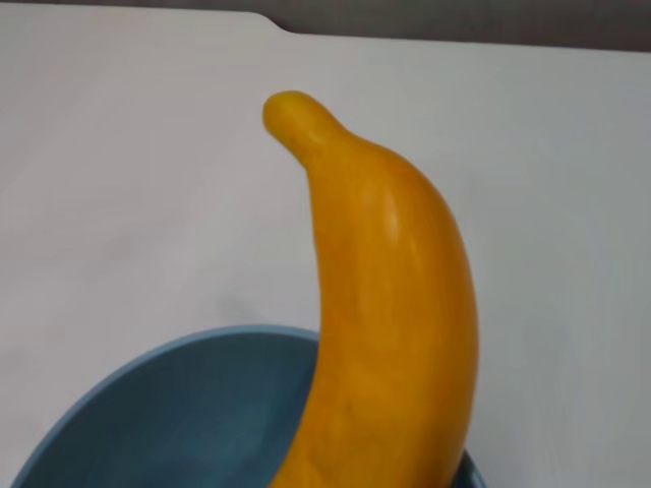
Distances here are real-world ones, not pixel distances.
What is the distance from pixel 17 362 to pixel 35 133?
217mm

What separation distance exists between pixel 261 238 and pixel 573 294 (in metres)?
0.186

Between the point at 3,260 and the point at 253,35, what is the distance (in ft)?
0.871

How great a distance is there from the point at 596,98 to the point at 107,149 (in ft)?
1.153

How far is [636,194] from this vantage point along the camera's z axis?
13.40 inches

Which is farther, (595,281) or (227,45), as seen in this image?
(227,45)

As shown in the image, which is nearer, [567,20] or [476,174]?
[476,174]

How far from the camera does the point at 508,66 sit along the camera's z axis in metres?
0.425

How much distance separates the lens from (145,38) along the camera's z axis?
562 millimetres

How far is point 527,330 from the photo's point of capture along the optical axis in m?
0.310

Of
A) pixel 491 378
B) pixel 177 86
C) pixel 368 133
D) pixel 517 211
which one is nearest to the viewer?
pixel 491 378

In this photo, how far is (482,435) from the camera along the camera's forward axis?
0.939ft

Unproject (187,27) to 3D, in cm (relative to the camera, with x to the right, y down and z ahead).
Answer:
(-13.0, -19.5, 55.7)

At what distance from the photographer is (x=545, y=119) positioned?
1.274ft

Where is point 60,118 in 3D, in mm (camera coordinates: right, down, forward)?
(-227, -106, 518)

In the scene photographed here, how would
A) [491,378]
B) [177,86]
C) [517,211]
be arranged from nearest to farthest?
[491,378] → [517,211] → [177,86]

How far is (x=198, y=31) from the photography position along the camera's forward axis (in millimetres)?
549

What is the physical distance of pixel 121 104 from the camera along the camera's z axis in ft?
1.676

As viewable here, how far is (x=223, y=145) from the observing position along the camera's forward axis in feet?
1.480

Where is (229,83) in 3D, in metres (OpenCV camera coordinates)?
(-0.082, -0.129, 0.494)

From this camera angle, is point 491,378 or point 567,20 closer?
point 491,378

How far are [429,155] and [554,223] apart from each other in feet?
0.304

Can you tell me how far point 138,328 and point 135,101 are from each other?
221 mm
